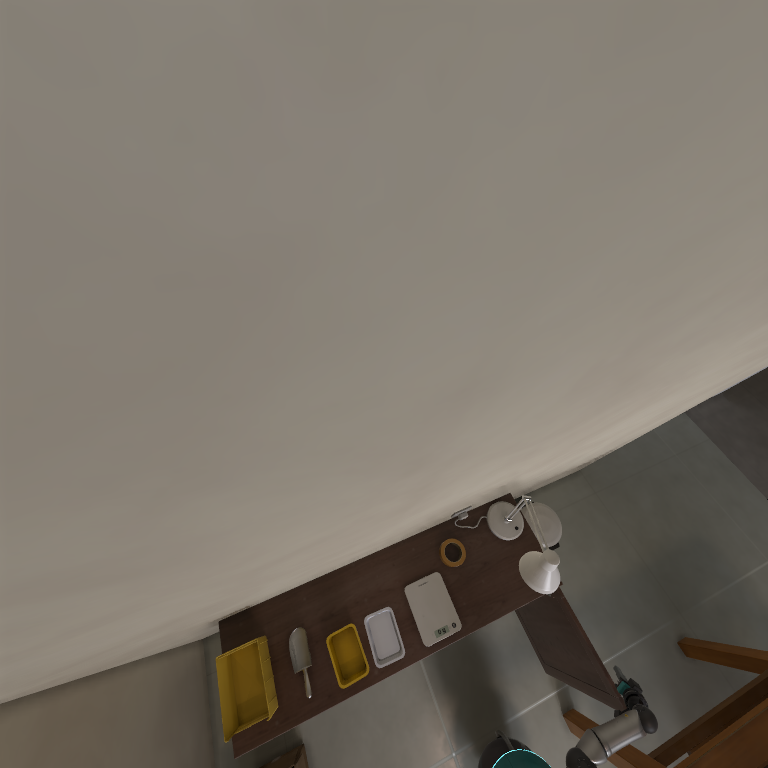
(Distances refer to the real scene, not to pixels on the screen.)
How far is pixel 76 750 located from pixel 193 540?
4.639 ft

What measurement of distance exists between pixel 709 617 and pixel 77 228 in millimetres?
3248

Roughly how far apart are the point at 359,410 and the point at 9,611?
42.3 cm

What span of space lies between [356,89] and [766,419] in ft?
13.840

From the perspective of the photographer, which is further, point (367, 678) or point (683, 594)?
point (683, 594)

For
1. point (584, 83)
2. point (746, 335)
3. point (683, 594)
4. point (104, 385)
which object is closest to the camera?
point (584, 83)

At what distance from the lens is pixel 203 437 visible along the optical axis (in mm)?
209

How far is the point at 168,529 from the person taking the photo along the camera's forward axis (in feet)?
1.035

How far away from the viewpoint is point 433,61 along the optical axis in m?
0.095

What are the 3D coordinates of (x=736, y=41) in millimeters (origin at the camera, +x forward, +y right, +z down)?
(126, 134, -130)

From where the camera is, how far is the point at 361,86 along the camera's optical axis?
0.308 ft

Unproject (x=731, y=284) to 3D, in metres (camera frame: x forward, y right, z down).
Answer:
(0.352, 0.370, -0.106)

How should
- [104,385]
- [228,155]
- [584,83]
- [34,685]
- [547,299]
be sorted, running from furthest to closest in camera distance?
[34,685] → [547,299] → [104,385] → [584,83] → [228,155]

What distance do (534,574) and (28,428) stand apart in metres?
1.333

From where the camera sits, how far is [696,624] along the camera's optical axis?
203.5cm

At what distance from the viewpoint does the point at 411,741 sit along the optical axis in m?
1.742

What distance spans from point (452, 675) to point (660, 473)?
2.080 m

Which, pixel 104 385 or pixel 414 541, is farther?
pixel 414 541

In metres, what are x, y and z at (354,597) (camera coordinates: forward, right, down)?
(1.394, -0.125, 0.901)

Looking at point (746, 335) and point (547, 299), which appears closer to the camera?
point (547, 299)

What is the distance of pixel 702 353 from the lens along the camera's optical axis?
1.972 ft

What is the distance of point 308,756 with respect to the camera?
1705 millimetres

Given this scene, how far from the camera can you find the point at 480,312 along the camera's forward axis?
0.212 m
